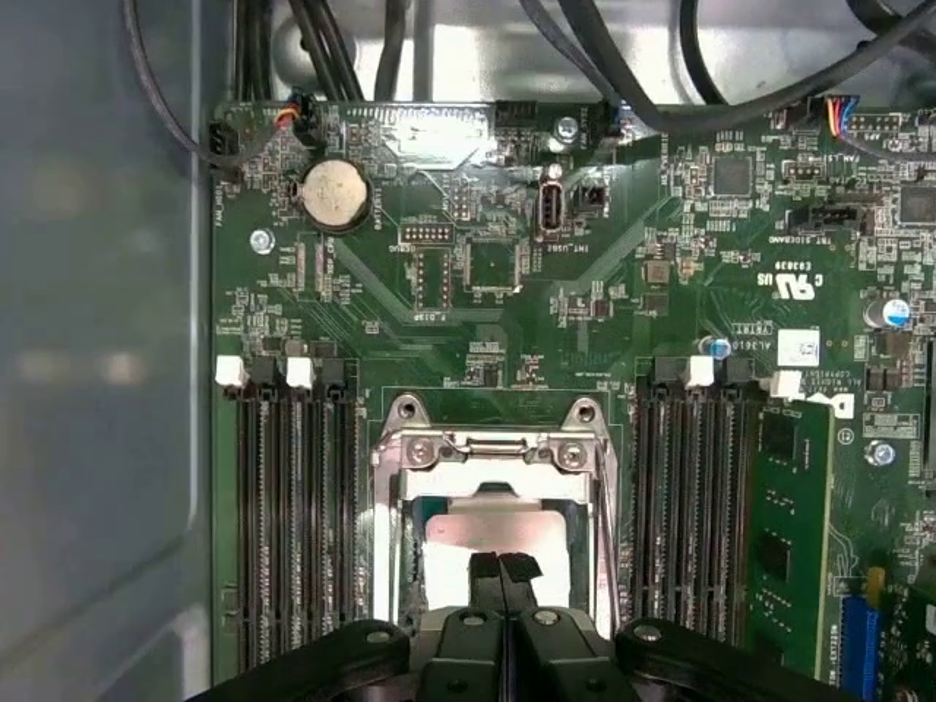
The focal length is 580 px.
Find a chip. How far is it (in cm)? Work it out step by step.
Location: (733, 168)
Edges: (732, 157), (732, 195)
Span in the image = 195 − 157 = 38 px
Real span ≈ 1.2 cm
Depth = focal length × real span ÷ span in the image = 580 × 1.2 ÷ 38 = 18.3 cm
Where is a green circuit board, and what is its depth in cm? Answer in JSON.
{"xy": [758, 237], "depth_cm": 17.9}
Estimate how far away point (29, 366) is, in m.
0.112
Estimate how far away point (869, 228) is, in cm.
17.7
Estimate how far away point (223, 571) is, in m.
0.184
